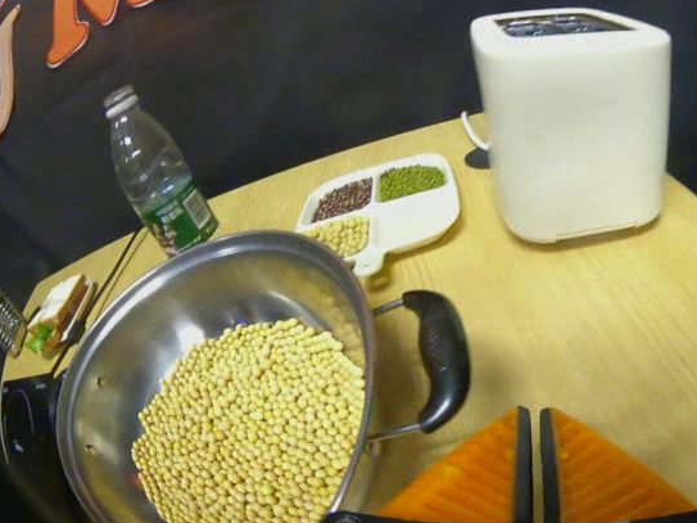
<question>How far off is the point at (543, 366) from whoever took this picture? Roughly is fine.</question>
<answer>That's 7 in.</answer>
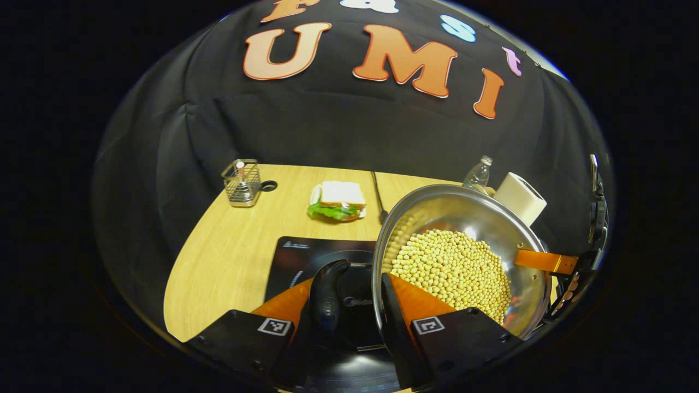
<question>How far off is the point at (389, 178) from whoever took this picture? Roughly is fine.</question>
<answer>That's 24 in.</answer>
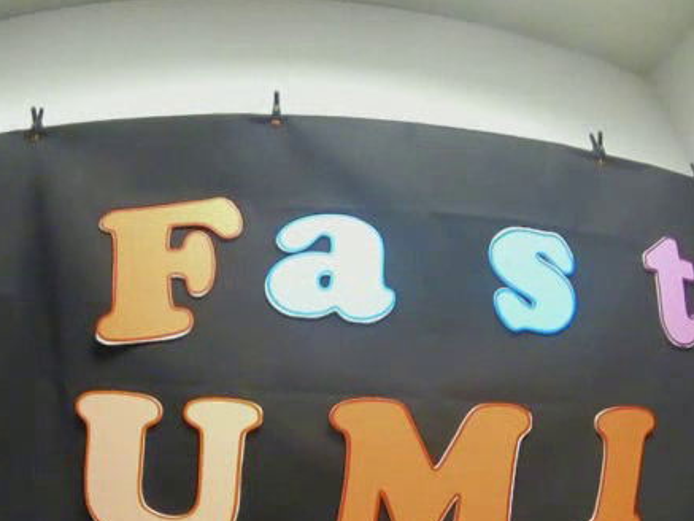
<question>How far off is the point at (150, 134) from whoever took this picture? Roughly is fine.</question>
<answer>That's 37 in.</answer>
